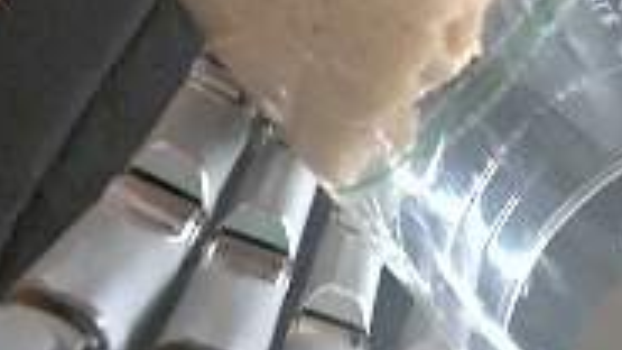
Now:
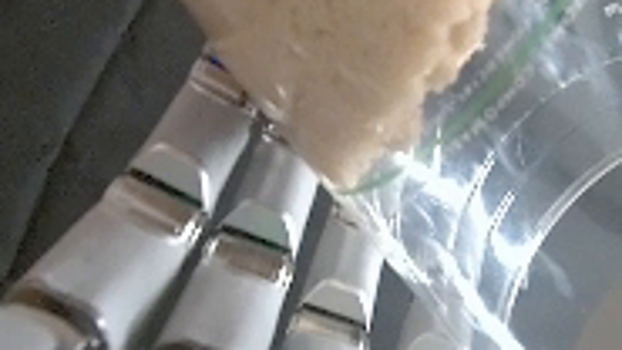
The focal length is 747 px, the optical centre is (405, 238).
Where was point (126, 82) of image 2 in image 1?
[103, 129]
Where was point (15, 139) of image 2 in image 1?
out of view
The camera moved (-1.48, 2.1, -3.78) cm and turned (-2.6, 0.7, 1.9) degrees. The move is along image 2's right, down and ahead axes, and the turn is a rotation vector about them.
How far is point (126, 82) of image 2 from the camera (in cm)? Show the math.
Match in image 1: (103, 129)
Lens distortion: small, but non-square pixels can throw off triangulation
Estimated depth ~ 59.1 cm
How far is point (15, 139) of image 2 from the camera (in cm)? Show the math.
Match in image 1: out of view, so can't triangulate
Estimated depth ~ 56.7 cm
